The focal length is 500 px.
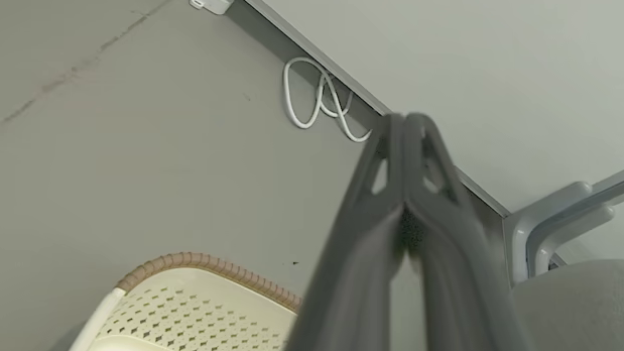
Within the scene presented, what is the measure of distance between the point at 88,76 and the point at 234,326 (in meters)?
0.34

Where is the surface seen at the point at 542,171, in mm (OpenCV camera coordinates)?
(411, 0, 833)

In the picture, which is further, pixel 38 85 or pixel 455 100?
pixel 455 100

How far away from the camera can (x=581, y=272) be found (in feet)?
2.12

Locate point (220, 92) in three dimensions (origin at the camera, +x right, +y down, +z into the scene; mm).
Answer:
(-127, -119, 726)

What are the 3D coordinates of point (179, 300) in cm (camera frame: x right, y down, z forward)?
(-10.6, 10.2, 46.3)

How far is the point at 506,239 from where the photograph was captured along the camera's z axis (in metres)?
0.92

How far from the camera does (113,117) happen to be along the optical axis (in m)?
0.61

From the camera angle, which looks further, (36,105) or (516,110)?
(516,110)

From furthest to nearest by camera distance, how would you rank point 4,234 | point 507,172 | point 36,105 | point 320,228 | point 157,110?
point 507,172 → point 320,228 → point 157,110 → point 36,105 → point 4,234

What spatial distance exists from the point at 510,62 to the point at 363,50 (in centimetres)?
23.1

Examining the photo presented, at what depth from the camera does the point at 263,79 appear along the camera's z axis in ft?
2.59

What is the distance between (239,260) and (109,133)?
0.674ft

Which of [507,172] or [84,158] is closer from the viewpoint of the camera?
[84,158]

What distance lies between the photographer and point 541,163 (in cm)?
82.0

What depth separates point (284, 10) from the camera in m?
0.75

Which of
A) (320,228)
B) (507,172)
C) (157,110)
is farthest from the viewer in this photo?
(507,172)

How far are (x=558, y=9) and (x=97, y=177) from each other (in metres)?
0.61

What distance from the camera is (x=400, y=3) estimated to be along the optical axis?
2.239 feet

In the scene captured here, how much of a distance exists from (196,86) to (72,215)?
0.24 metres

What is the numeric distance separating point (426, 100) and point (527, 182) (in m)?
0.26

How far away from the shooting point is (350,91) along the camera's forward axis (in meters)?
0.90

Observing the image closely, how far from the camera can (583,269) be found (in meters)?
0.65
